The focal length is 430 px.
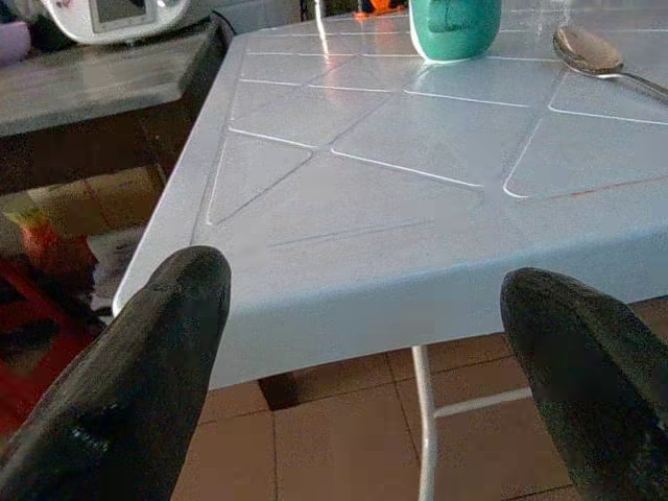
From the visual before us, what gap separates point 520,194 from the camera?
195 millimetres

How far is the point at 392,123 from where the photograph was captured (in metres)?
0.29

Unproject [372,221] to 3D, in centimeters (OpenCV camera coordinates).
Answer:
(1.5, -1.4, 19.3)

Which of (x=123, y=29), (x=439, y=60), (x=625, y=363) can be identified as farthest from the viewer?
(x=123, y=29)

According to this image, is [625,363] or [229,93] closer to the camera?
[625,363]

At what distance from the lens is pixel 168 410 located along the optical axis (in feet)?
0.23

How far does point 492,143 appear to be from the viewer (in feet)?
0.80

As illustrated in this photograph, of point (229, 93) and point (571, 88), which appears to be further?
point (229, 93)

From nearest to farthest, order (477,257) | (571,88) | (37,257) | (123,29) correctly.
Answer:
(477,257)
(571,88)
(123,29)
(37,257)

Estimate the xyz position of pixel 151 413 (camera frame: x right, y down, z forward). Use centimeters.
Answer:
(-2.8, 2.5, 6.4)

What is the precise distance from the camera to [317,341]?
0.18 m

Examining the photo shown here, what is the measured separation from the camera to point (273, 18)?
1.03 meters

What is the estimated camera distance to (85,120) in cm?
53.3

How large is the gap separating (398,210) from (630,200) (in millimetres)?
99

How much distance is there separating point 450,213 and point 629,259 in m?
0.08

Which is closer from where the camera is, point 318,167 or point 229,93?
point 318,167

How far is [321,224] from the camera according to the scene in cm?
19.7

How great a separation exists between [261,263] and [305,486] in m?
0.76

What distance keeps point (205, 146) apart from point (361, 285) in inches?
7.51

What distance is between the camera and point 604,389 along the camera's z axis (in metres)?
0.07

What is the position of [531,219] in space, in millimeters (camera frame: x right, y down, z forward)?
(82, -14, 180)

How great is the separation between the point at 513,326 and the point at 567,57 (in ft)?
1.02

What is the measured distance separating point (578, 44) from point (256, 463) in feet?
2.81
